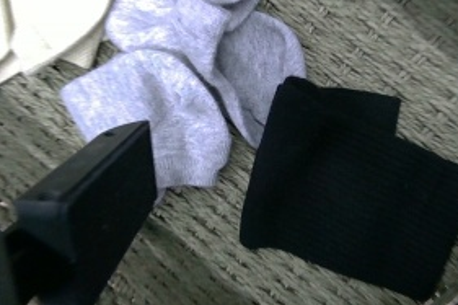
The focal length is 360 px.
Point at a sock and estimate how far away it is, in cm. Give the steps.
Location: (144, 87)
Opposite edges: (116, 59), (184, 183)
Apparent size = √((184 - 116)² + (183 - 59)²) = 141 px
Actual size ≈ 6.5 cm
Depth = focal length × actual size / apparent size = 360 × 6.5 / 141 = 16.6 cm
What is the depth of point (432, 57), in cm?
17.2
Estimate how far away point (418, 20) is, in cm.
17.1
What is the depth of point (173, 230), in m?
0.195
